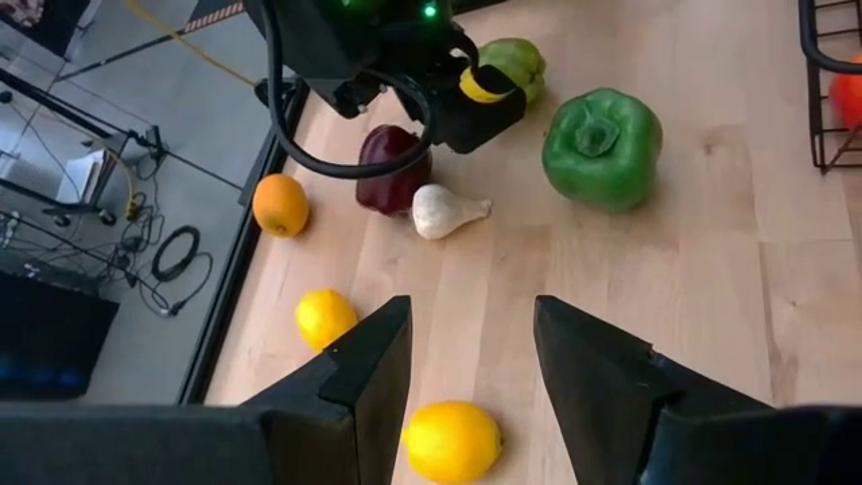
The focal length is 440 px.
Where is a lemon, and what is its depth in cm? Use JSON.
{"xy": [325, 314], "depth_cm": 37.7}
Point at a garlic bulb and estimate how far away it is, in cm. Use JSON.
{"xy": [445, 210], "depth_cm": 37.3}
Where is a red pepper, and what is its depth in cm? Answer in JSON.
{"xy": [384, 193], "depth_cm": 40.2}
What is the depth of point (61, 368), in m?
2.011
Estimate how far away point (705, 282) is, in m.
0.294
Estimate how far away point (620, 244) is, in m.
0.330
